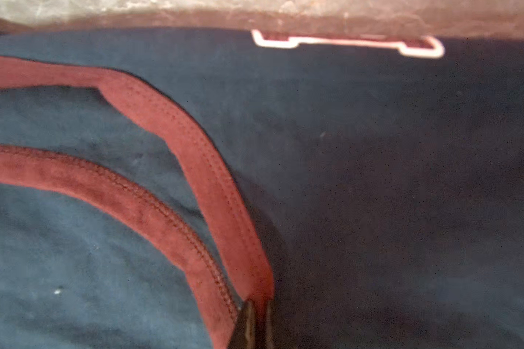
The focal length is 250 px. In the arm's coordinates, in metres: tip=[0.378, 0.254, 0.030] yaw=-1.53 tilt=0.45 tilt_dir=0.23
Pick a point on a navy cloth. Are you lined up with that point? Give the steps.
Navy cloth: at (382, 199)
Where the gripper would land: (258, 315)
Offset right in the picture ≈ 0.050 m
Offset up in the picture ≈ 0.042 m
Picture right, in the arm's axes = (cos(yaw), sin(yaw)) = (cos(-1.53), sin(-1.53)) = (0.041, -0.999)
Picture up, in the arm's axes = (-sin(yaw), cos(yaw)) = (0.999, 0.041)
Move = offset right × picture right + offset up × picture up = 0.050 × (0.041, -0.999) + 0.042 × (0.999, 0.041) = (0.044, -0.048) m
Target = tip + move = (0.378, 0.254) + (0.044, -0.048) = (0.422, 0.206) m
Length of the move = √(0.044² + (-0.048)²) = 0.065 m
Lined up (within 0.02 m)? 0.065 ≥ 0.02, so no
